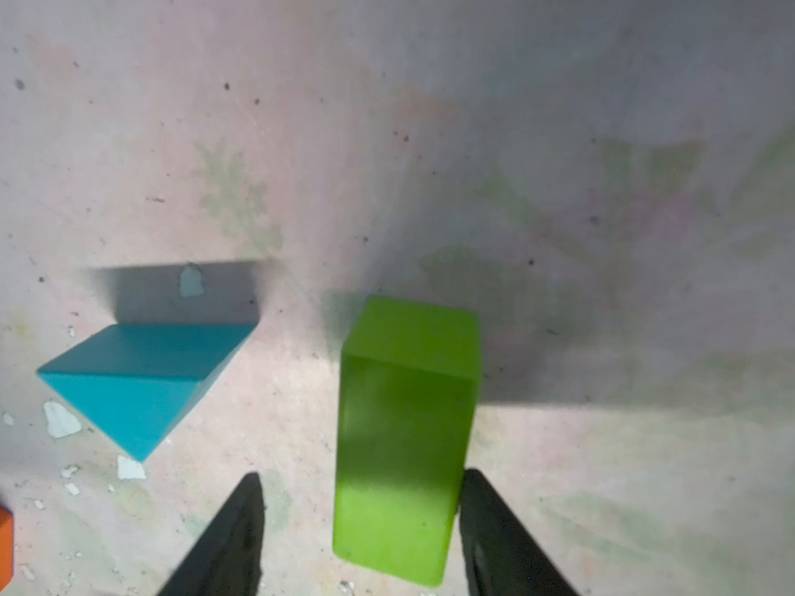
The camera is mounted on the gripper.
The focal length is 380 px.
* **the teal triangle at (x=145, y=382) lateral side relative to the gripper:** Left
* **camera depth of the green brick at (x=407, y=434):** 8 centimetres
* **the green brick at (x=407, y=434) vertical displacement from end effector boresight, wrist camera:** Up by 2 centimetres
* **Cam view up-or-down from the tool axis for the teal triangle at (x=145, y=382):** Up
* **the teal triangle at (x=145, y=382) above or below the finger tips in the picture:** Above
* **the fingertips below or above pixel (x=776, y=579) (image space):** Above
